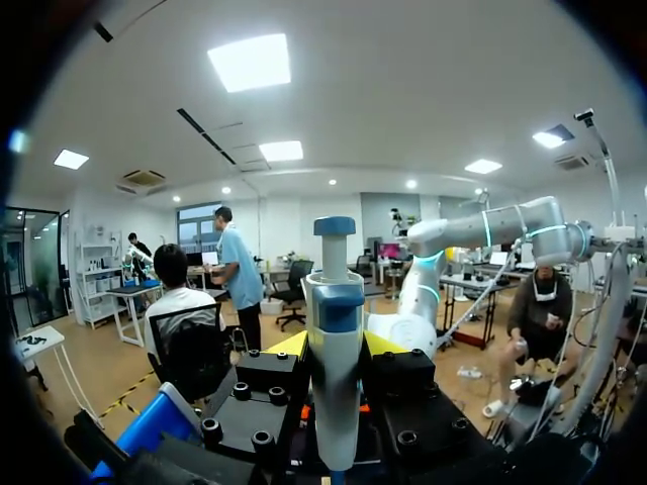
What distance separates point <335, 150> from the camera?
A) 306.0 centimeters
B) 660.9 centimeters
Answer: A)
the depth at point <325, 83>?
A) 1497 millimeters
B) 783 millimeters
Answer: A)
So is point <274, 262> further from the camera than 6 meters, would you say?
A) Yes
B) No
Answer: B)
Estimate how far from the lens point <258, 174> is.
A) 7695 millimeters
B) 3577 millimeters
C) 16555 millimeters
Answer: B)
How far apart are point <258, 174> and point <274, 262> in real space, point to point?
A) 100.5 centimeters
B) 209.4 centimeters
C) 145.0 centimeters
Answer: B)
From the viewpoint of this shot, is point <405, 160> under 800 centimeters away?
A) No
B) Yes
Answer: B)
